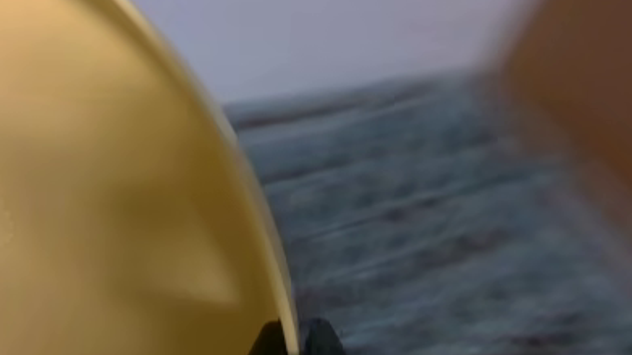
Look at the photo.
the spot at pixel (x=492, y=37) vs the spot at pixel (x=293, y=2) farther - The spot at pixel (x=492, y=37)
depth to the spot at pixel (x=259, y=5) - 0.49 metres
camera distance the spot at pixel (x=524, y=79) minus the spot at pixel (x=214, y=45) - 0.20 metres
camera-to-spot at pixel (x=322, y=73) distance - 0.60 metres
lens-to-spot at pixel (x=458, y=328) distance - 0.46 metres
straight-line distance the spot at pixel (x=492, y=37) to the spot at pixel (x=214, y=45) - 0.38 metres
